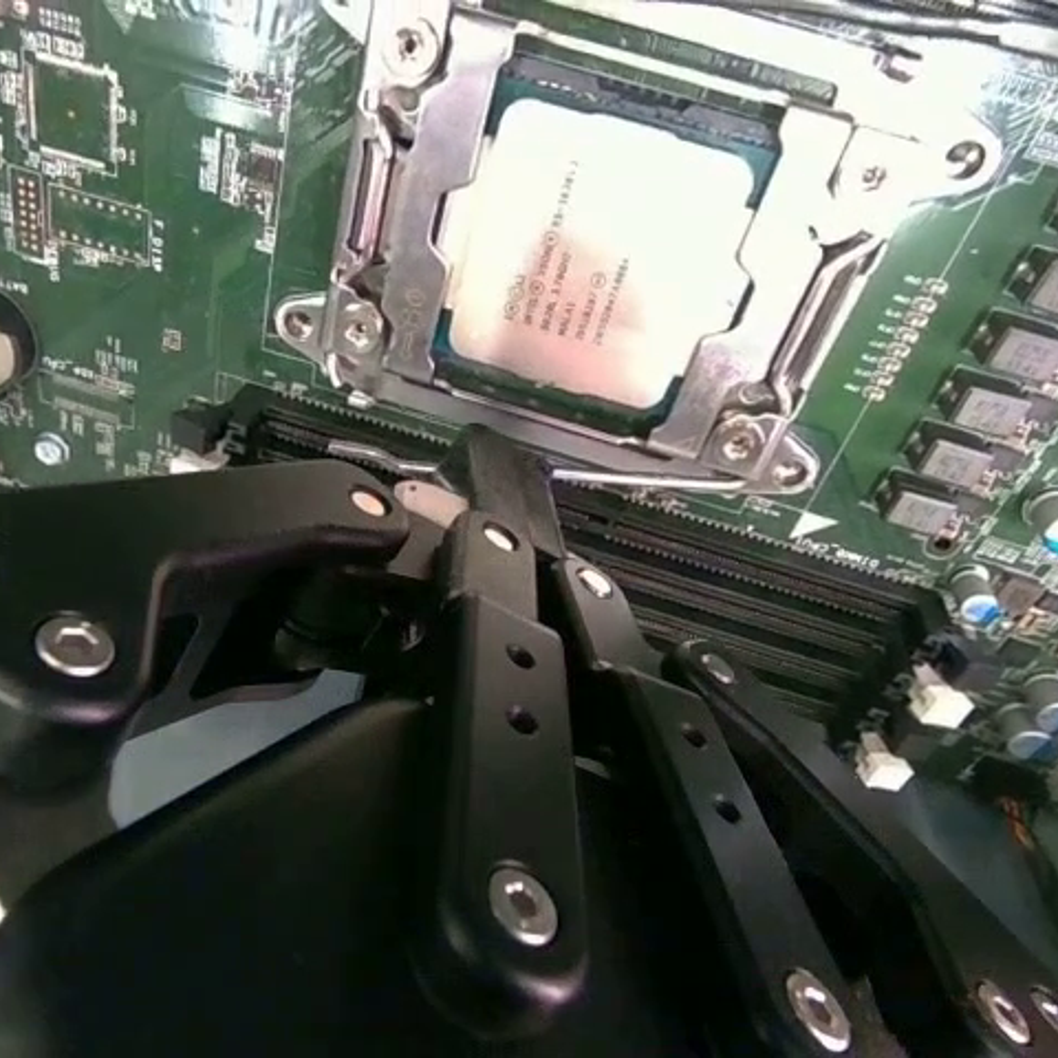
estimated 3D distance, the green motherboard at (117, 164) to the chip at (594, 274) (mm):
87
the chip at (594, 274) span across (mm):
49
estimated depth of the green motherboard at (117, 164) (mm):
155
